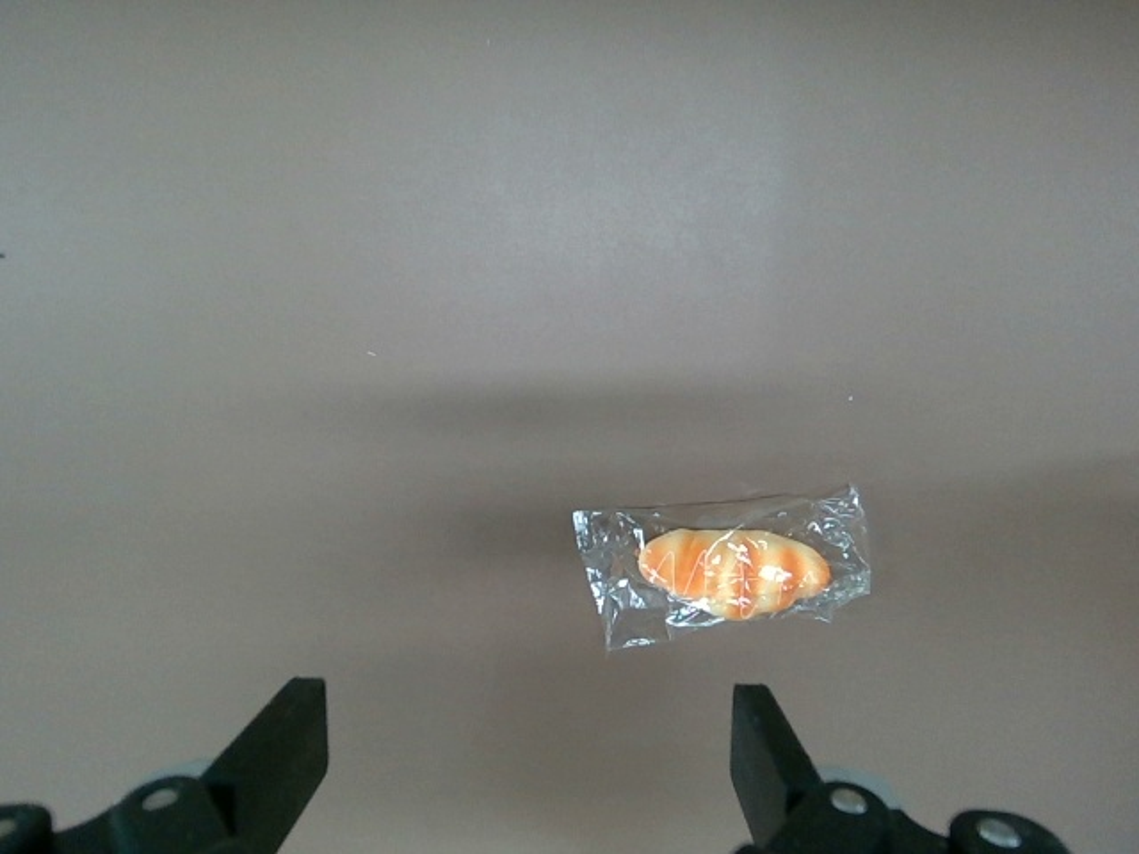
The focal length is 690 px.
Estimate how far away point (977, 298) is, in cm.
46.5
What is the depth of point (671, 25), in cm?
43.6
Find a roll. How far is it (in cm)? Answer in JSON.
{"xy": [728, 570], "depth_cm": 47.1}
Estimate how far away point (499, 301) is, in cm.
47.4
